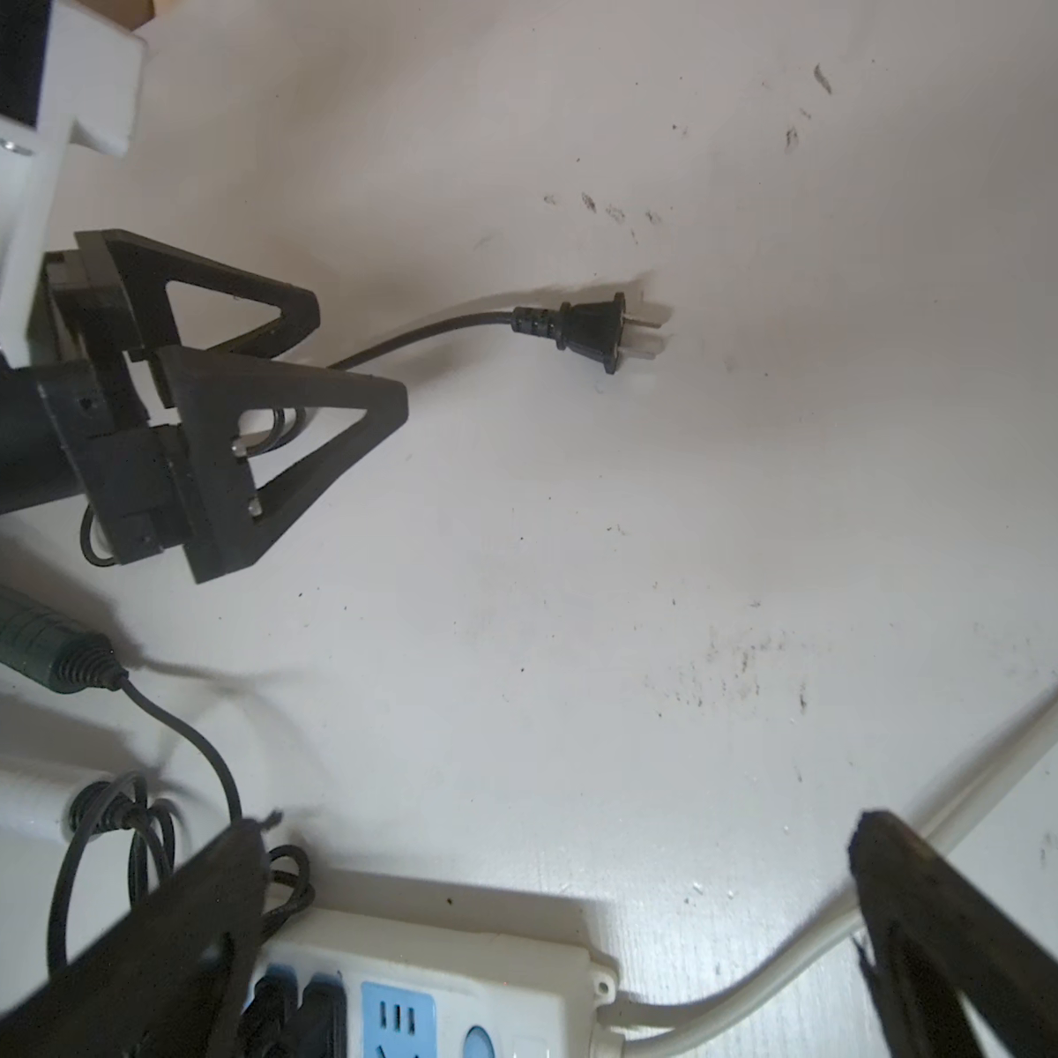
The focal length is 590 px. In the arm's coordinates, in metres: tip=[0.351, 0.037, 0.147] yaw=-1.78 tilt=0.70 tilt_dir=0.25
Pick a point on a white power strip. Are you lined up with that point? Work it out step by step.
White power strip: pixel (445, 994)
Where the gripper would land if it went straight down: (676, 721)
Gap right in the image: about -0.082 m
Gap up in the image: about -0.091 m
Image right, in the arm's axes = (cos(yaw), sin(yaw)) = (cos(-1.78), sin(-1.78)) = (-0.208, -0.978)
Image up, in the arm's axes = (-sin(yaw), cos(yaw)) = (0.978, -0.208)
Move = gap right * image right + gap up * image up = -0.082 * (-0.208, -0.978) + (-0.091) * (0.978, -0.208) = (-0.072, 0.099) m
Target = tip + move = (0.351, 0.037) + (-0.072, 0.099) = (0.279, 0.136) m
Distance to move = sqrt((-0.072)^2 + 0.099^2) = 0.122 m
Lined up (within 0.02 m)? 0.122 >= 0.02, so no
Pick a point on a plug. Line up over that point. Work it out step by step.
Plug: pixel (586, 328)
Where the gripper would land if it went straight down: (676, 721)
Gap right in the image: about -0.029 m
Gap up in the image: about 0.143 m
Image right, in the arm's axes = (cos(yaw), sin(yaw)) = (cos(-1.78), sin(-1.78)) = (-0.208, -0.978)
Image up, in the arm's axes = (-sin(yaw), cos(yaw)) = (0.978, -0.208)
Move = gap right * image right + gap up * image up = -0.029 * (-0.208, -0.978) + 0.143 * (0.978, -0.208) = (0.146, -0.001) m
Target = tip + move = (0.351, 0.037) + (0.146, -0.001) = (0.497, 0.036) m
Distance to move = sqrt(0.146^2 + (-0.001)^2) = 0.146 m
Lined up before the move (within 0.02 m)? 0.146 >= 0.02, so no
